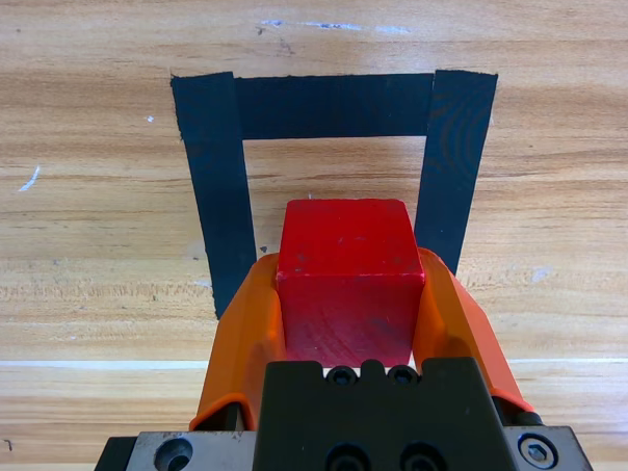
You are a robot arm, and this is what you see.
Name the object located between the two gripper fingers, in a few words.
A red block

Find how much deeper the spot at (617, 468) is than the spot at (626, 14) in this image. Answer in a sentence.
Relative to the camera, the spot at (617, 468) is deeper than the spot at (626, 14) by 126 millimetres.

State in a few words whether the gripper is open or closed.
Closed around an object

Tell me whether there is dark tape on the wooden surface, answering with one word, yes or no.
Yes

